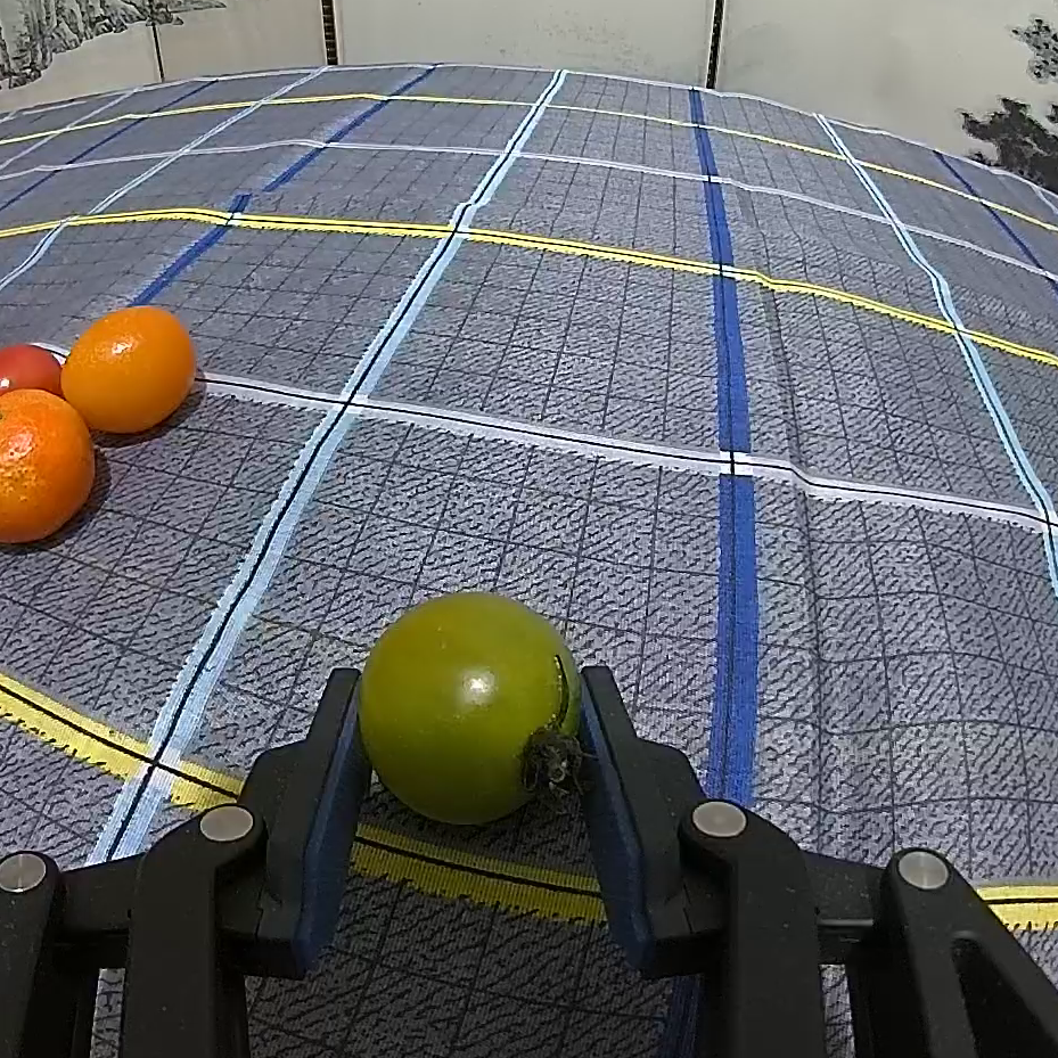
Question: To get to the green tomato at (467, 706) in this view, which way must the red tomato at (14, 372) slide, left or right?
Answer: right

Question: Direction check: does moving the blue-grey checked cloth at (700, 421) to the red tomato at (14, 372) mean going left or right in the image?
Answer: left

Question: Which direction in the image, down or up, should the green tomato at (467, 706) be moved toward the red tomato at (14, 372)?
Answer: up

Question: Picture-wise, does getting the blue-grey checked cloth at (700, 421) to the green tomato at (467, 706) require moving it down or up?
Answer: down

